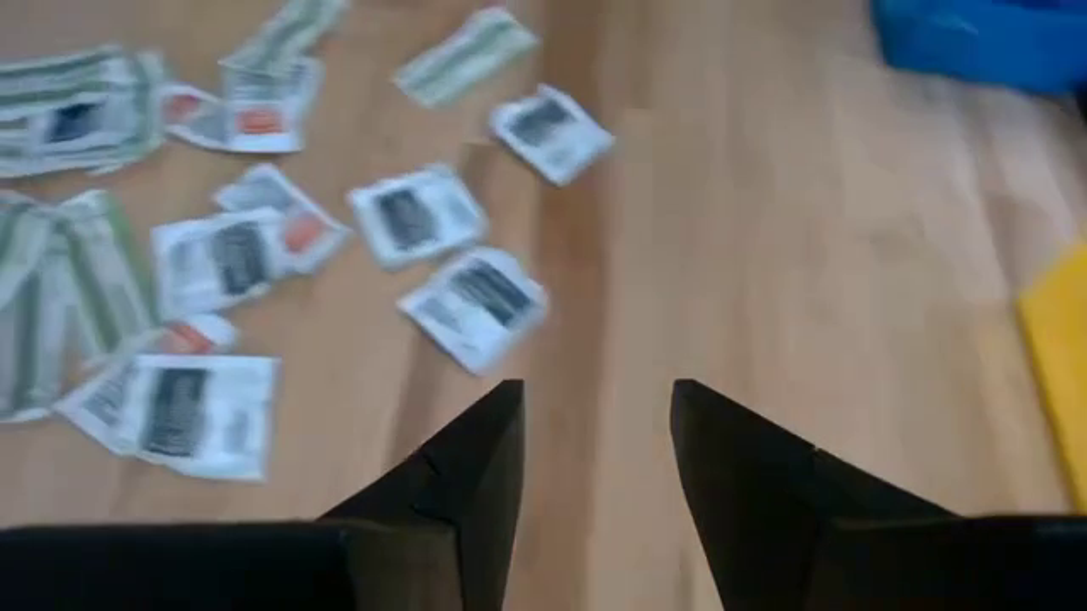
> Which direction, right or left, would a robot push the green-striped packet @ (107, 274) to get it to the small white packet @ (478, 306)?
right
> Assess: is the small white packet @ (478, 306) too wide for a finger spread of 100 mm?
no
